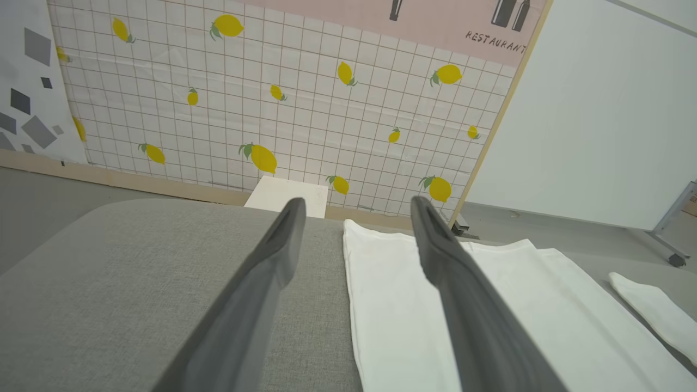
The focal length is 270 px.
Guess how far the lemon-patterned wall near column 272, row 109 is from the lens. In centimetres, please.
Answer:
78.7cm
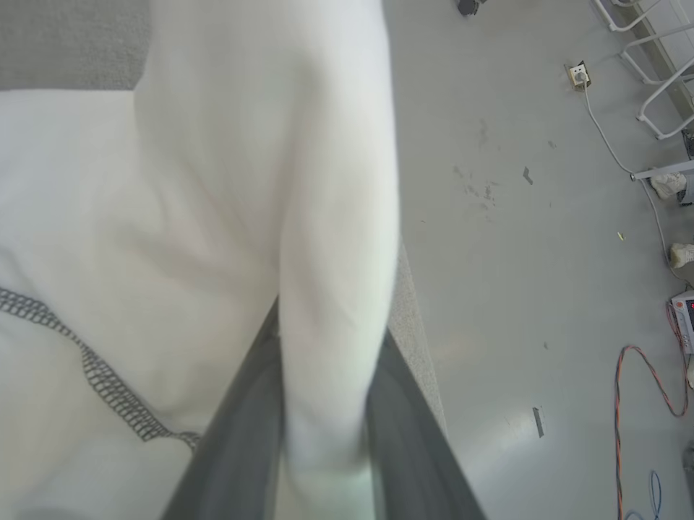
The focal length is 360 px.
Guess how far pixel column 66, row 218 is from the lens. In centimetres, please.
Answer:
11.6cm
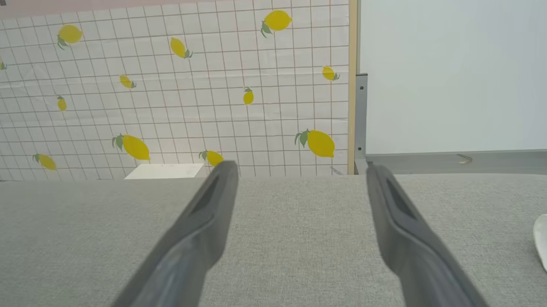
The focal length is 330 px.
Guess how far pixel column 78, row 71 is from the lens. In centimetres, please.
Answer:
99.4cm
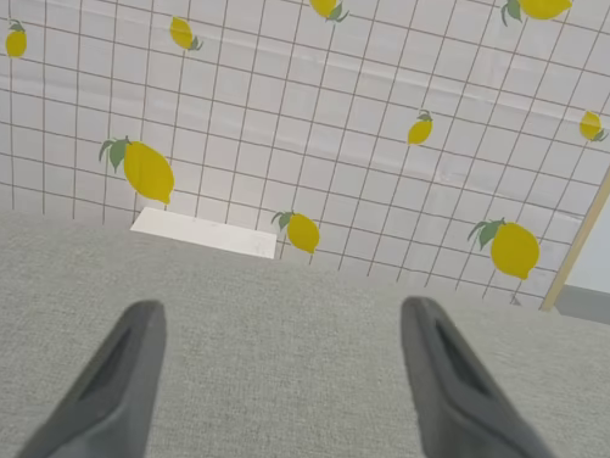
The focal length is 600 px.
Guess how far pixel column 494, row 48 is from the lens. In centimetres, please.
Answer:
86.6cm
